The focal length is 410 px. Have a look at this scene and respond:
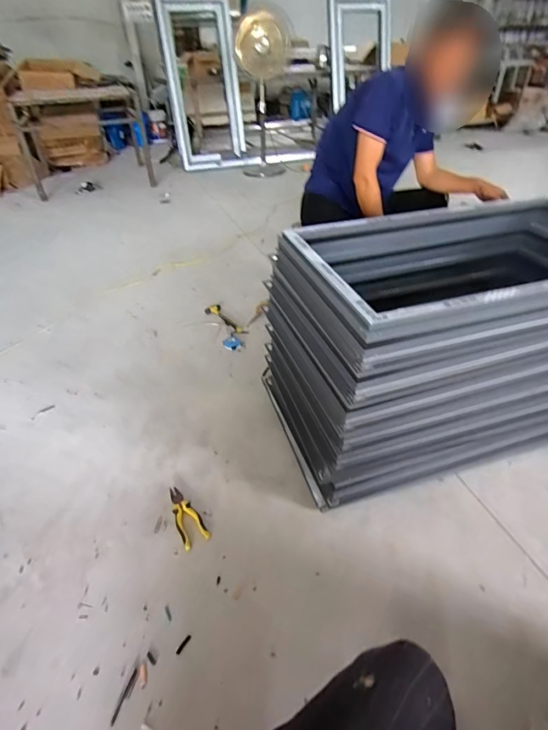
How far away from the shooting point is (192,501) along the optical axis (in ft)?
3.791

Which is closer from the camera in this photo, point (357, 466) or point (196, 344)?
point (357, 466)

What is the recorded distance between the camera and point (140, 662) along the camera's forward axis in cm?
84.8

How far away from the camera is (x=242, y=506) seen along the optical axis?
1.142 metres

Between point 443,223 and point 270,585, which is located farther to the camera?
point 443,223

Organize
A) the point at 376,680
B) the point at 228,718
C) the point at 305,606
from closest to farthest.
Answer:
the point at 376,680, the point at 228,718, the point at 305,606

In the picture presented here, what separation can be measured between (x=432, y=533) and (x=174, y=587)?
2.171 ft

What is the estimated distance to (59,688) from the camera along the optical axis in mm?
815

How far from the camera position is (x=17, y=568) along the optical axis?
100.0 centimetres

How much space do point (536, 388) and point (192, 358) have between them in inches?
47.25

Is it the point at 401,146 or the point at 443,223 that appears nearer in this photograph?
the point at 443,223

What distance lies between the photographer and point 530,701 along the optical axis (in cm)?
79.0

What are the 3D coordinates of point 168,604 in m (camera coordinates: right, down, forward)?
(-0.245, 0.555, 0.941)

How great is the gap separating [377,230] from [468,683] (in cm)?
106.8

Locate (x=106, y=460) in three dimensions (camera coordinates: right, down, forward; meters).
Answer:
(-0.522, 0.296, 1.264)

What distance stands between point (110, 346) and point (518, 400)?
1523mm

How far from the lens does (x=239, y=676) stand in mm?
836

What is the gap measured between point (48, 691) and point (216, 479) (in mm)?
589

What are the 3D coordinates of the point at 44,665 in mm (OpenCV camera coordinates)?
(-478, 626, 846)

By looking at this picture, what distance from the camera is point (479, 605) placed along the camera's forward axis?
0.915 m

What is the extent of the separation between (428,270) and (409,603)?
935 millimetres

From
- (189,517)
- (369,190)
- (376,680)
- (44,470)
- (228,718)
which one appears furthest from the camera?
(369,190)

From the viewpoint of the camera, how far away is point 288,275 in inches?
41.23
